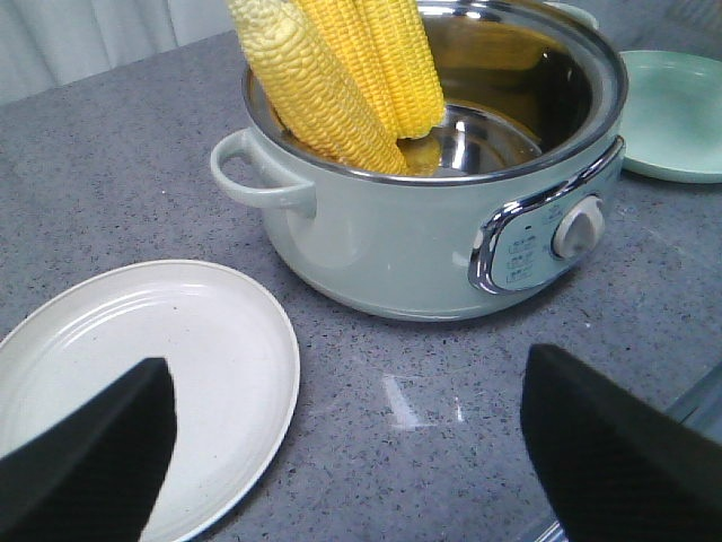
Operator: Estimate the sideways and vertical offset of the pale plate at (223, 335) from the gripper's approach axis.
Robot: Left 8.1 centimeters, down 12.3 centimeters
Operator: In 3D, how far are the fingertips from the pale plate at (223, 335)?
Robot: 27.2 centimeters
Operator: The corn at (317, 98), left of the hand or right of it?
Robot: Left
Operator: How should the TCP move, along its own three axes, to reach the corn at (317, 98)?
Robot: Left 1.4 centimeters, up 3.5 centimeters, forward 21.1 centimeters
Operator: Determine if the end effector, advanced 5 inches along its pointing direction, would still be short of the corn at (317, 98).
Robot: Yes
